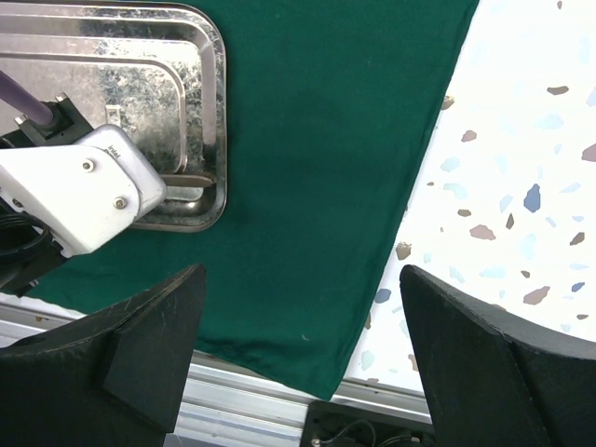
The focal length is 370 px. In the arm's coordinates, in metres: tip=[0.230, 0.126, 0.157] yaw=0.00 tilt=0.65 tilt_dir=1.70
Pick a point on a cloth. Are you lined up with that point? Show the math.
Cloth: at (338, 83)
Where the gripper would land, going straight down: (322, 209)
Gap right in the image ≈ 0.011 m
Gap up in the image ≈ 0.093 m
Image right, in the arm's axes = (cos(yaw), sin(yaw)) = (cos(0.00), sin(0.00)) = (1.000, 0.000)
Image up, in the arm's axes = (-sin(yaw), cos(yaw)) = (0.000, 1.000)
Move = gap right × image right + gap up × image up = 0.011 × (1.000, 0.000) + 0.093 × (0.000, 1.000) = (0.011, 0.093) m
Target = tip + move = (0.230, 0.126) + (0.011, 0.093) = (0.241, 0.219) m
Length of the move = √(0.011² + 0.093²) = 0.094 m
Lined up (within 0.02 m)? 0.094 ≥ 0.02, so no
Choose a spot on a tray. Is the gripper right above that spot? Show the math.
Tray: at (140, 67)
Where the gripper would land, going straight down: (322, 209)
Gap right in the image ≈ -0.137 m
Gap up in the image ≈ 0.107 m
Image right, in the arm's axes = (cos(yaw), sin(yaw)) = (cos(0.00), sin(0.00)) = (1.000, 0.000)
Image up, in the arm's axes = (-sin(yaw), cos(yaw)) = (0.000, 1.000)
Move = gap right × image right + gap up × image up = -0.137 × (1.000, 0.000) + 0.107 × (0.000, 1.000) = (-0.137, 0.107) m
Target = tip + move = (0.230, 0.126) + (-0.137, 0.107) = (0.093, 0.233) m
Length of the move = √((-0.137)² + 0.107²) = 0.174 m
Lined up (within 0.02 m)? 0.174 ≥ 0.02, so no
